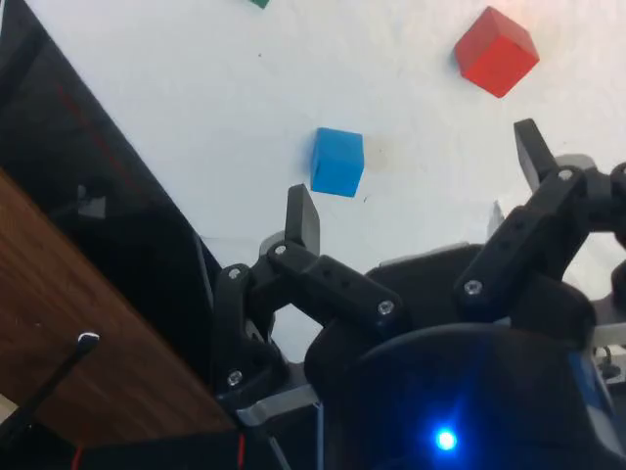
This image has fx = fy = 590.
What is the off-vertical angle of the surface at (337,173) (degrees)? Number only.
85
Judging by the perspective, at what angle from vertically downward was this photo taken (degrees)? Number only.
50
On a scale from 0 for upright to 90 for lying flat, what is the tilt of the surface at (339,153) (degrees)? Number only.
2
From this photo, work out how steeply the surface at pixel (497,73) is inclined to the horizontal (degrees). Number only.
0
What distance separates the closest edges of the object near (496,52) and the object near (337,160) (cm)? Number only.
13.0
